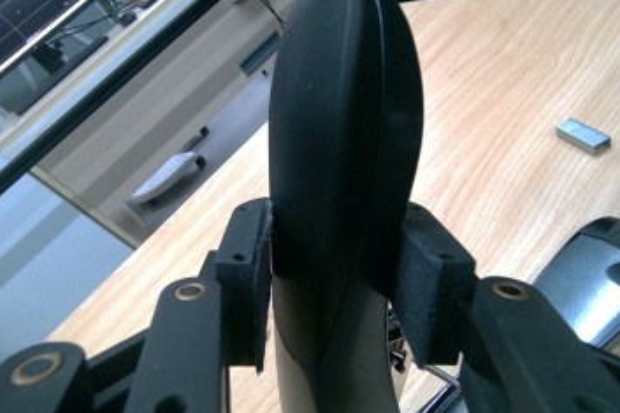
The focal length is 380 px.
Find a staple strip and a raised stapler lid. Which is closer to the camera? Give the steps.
Staple strip: at (583, 136), depth: about 27.3 cm
Raised stapler lid: at (345, 129), depth: about 7.5 cm
Depths: 7.5 < 27.3
Answer: raised stapler lid
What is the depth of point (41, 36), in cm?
147.1
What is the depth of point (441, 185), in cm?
32.7
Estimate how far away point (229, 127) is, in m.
2.10
